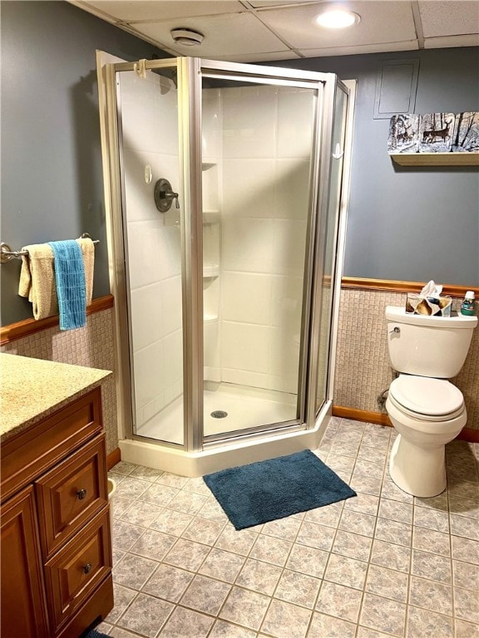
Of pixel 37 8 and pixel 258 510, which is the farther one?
pixel 258 510

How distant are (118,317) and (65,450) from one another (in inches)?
41.7

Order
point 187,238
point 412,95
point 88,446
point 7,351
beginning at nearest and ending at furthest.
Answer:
1. point 88,446
2. point 7,351
3. point 187,238
4. point 412,95

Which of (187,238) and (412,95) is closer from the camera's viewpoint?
(187,238)

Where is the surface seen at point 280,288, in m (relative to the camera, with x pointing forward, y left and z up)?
(2.84, -0.25, 0.18)

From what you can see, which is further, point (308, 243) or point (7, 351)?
point (308, 243)

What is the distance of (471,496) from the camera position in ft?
7.40

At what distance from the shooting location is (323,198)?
2275mm

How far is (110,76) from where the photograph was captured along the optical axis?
2021 millimetres

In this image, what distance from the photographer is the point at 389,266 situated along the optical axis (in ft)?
8.79

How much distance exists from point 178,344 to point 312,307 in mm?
721

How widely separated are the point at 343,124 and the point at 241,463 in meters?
1.90

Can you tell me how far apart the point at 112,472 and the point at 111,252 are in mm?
1110

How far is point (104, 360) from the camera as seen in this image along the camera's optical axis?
7.45 feet

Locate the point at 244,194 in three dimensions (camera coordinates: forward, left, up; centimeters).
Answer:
(281, -3, 75)

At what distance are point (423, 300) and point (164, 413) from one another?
1522 millimetres

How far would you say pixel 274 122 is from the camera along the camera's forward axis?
261 cm

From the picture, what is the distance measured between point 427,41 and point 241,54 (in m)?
0.93

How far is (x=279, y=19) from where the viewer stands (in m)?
1.95

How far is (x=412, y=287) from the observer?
104 inches

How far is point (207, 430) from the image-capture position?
2473 millimetres

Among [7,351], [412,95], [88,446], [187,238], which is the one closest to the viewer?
[88,446]

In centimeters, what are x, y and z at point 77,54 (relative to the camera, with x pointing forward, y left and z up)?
(188, 65, 106)
